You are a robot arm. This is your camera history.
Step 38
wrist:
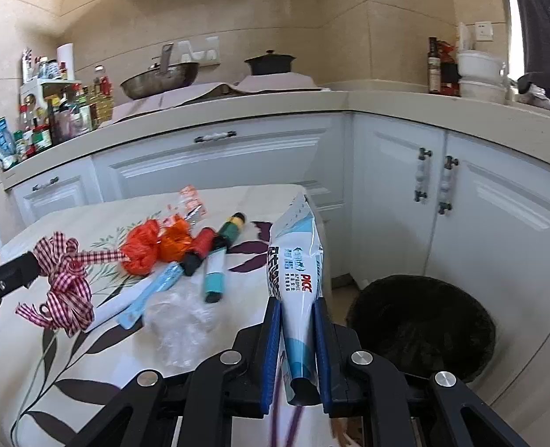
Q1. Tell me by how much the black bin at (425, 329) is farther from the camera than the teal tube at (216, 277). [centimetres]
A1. 22.2 cm.

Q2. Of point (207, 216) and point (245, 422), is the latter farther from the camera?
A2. No

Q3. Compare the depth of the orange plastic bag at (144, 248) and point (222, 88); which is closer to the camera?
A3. Should be the orange plastic bag at (144, 248).

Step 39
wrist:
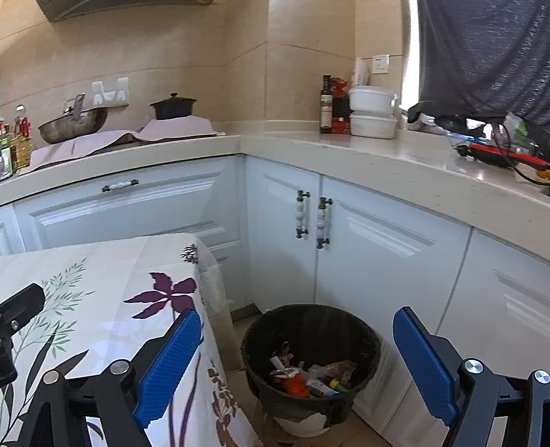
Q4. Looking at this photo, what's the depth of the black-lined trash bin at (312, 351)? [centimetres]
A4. Its depth is about 60.0 cm.

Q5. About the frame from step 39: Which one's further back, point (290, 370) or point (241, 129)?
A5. Point (241, 129) sits farther back.

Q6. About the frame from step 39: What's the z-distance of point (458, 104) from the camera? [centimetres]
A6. I'd say 73.7 cm.

